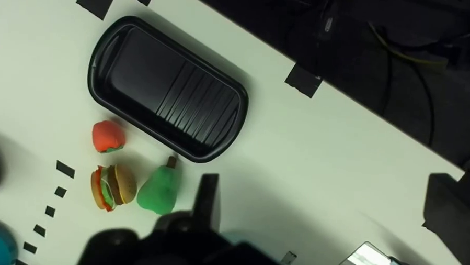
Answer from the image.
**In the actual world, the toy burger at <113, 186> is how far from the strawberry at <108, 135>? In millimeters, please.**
87 millimeters.

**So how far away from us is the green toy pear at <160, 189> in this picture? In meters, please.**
0.638 meters.

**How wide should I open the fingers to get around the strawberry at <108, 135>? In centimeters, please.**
5.3 centimeters.

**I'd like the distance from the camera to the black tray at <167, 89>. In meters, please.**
0.640 meters.

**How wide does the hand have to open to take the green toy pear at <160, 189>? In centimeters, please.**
5.5 centimeters.

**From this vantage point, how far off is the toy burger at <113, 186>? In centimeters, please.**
64.9 centimeters.

